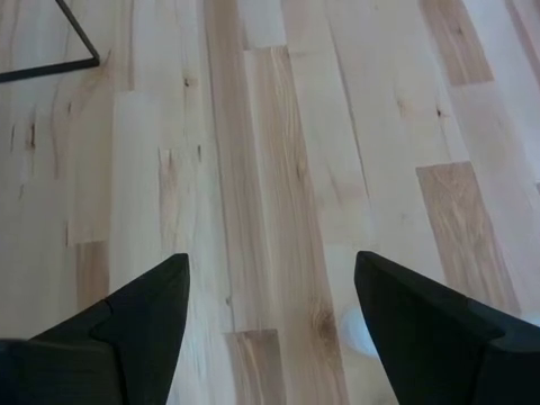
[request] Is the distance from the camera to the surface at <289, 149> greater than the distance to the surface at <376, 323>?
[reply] Yes
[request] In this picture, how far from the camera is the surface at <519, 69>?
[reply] Approximately 352 millimeters
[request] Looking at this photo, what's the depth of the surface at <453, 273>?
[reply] Approximately 291 millimeters
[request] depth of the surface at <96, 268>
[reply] Approximately 292 millimeters
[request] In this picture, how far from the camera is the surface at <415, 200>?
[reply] Approximately 311 millimeters
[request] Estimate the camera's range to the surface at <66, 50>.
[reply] Approximately 369 millimeters
